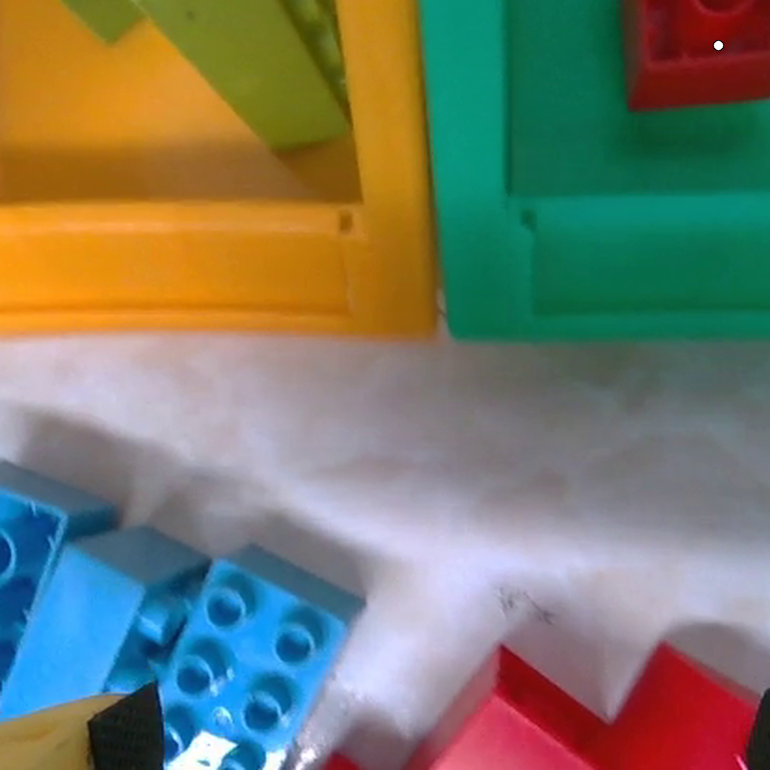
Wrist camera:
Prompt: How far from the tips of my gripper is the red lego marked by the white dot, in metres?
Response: ~0.130 meters

